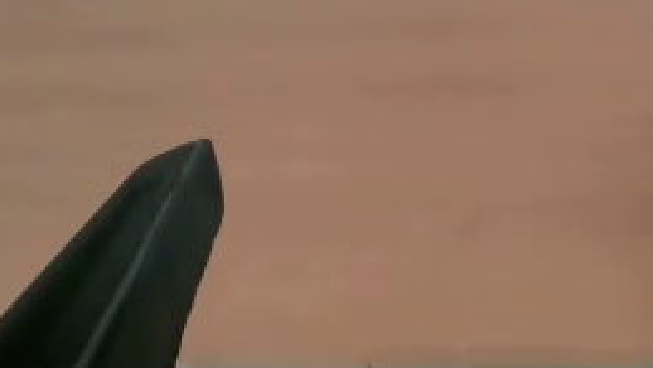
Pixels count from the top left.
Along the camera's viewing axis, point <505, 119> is 56.3 centimetres out.
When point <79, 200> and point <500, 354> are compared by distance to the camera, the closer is point <500, 354>.
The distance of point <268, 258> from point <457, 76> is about 23.3 centimetres.
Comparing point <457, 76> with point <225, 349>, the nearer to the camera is point <225, 349>.
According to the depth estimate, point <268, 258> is 47.5 centimetres from the camera.
